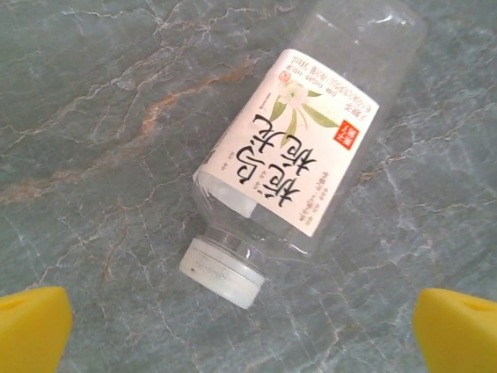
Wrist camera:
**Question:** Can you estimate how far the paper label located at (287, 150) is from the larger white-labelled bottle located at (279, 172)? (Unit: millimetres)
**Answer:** around 12 millimetres

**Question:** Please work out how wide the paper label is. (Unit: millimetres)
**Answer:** around 59 millimetres

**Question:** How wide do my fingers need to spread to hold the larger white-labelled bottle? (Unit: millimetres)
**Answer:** around 67 millimetres

